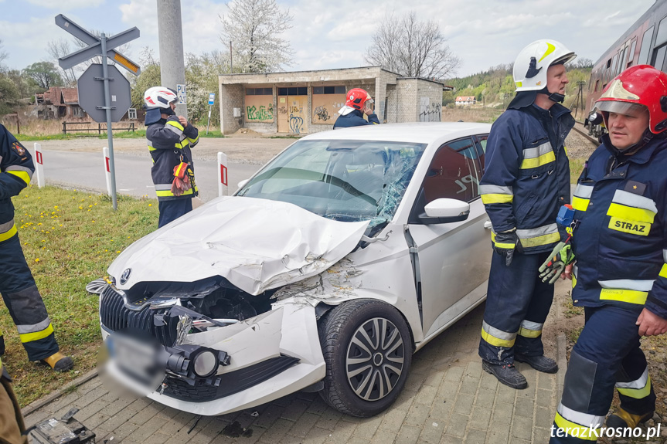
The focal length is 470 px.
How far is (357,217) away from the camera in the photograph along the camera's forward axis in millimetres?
3191

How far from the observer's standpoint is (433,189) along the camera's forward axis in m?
3.42

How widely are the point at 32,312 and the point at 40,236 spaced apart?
4208 mm

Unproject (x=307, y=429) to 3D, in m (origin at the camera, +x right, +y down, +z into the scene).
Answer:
(-0.15, 1.23, 2.76)

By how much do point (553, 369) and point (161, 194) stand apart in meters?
4.25

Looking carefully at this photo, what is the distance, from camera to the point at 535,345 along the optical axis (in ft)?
11.3

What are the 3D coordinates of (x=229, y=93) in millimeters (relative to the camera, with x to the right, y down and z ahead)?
(-7079, -8704, 31812)

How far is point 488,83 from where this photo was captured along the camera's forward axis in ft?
217

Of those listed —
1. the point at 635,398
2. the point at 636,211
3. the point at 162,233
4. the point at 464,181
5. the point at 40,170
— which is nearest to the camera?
the point at 636,211

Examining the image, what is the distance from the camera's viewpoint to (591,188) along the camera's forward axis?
2.38 metres

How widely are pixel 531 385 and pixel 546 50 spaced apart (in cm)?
223

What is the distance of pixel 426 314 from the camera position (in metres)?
3.20

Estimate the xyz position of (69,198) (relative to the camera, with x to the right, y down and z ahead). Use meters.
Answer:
(-5.48, -0.48, 9.72)

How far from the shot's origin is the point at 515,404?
3.00 m

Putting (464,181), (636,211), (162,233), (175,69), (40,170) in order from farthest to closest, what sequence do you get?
(40,170)
(175,69)
(464,181)
(162,233)
(636,211)

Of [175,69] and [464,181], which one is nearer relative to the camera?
[464,181]

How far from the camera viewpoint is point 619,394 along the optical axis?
268 cm

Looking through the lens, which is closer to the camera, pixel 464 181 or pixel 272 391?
pixel 272 391

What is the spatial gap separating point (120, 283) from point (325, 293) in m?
1.22

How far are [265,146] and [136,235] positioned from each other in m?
16.5

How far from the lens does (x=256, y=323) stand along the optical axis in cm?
240

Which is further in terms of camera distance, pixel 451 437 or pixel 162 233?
pixel 162 233

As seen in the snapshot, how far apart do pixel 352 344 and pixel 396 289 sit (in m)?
0.49
